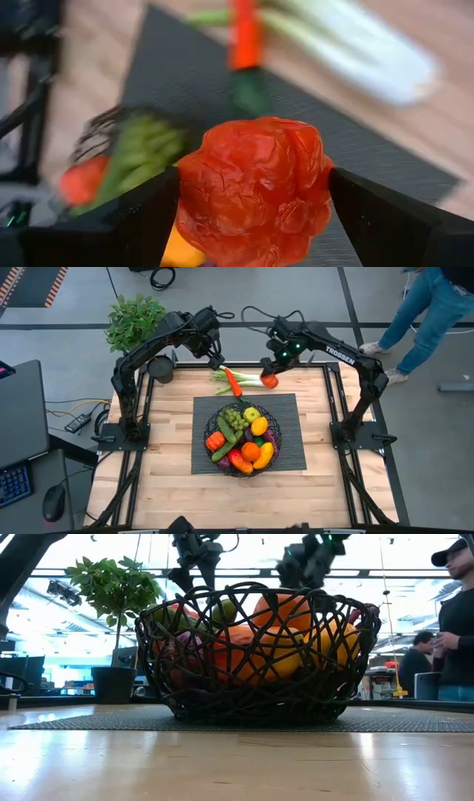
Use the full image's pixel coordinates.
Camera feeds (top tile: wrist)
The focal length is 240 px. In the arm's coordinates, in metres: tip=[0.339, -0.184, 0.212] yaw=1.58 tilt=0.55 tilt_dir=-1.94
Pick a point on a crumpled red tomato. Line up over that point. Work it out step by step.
Crumpled red tomato: at (254, 189)
Spot straight below the gripper: (257, 177)
Error right in the image ≈ 0.004 m
Error up in the image ≈ -0.001 m
Image right, in the arm's axes = (cos(yaw), sin(yaw)) = (cos(1.58), sin(1.58)) = (-0.009, 1.000)
Image up, in the arm's axes = (-sin(yaw), cos(yaw)) = (-1.000, -0.009)
Move = error right · image right + error up · image up = 0.004 · (-0.009, 1.000) + (-0.001) · (-1.000, -0.009) = (0.001, 0.004) m
Goal = tip + move = (0.339, -0.184) + (0.001, 0.004) = (0.340, -0.180) m
Distance to move = √(0.001² + 0.004²) = 0.004 m
Lined up before moving (within 0.02 m)? 0.004 < 0.02, so yes
